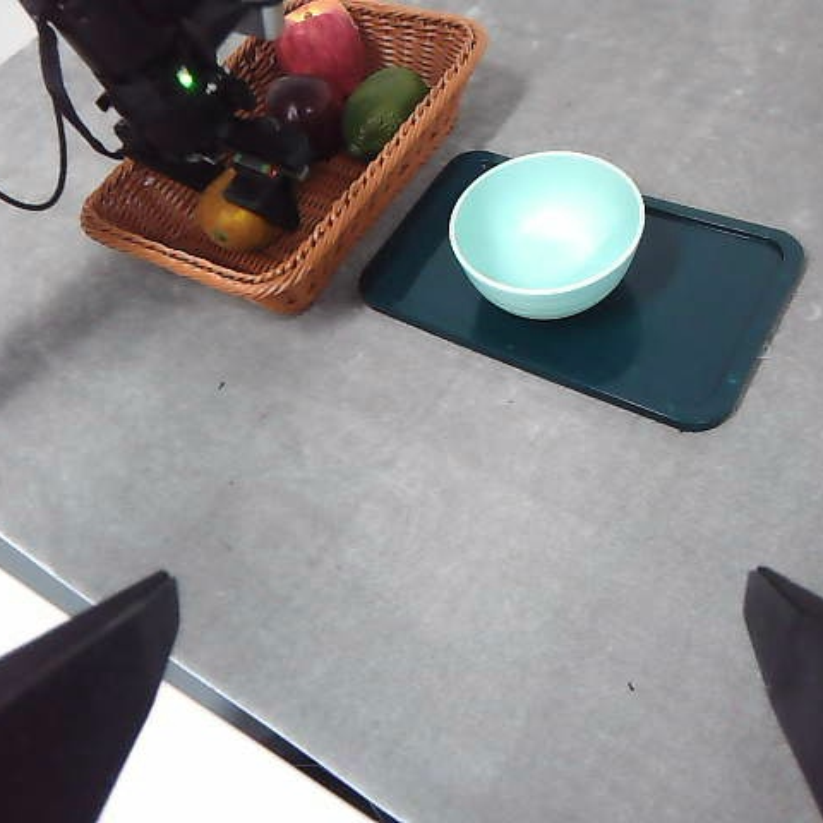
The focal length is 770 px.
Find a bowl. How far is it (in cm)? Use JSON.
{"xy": [544, 232], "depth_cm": 52.0}
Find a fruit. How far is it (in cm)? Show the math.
Position in the image: (376, 110)
Endpoints: (347, 146), (408, 70)
Size in the image = sqrt((408 - 347)^2 + (146 - 70)^2) = 97 px
Real size ≈ 7.2 cm
Distance = focal length * real size / size in the image = 770 * 7.2 / 97 = 57.2 cm
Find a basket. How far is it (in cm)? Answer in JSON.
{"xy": [136, 213], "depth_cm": 56.2}
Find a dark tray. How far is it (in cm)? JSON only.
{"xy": [671, 347], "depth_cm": 47.7}
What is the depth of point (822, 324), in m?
0.474
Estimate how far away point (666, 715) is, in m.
0.372
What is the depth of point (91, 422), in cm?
51.6
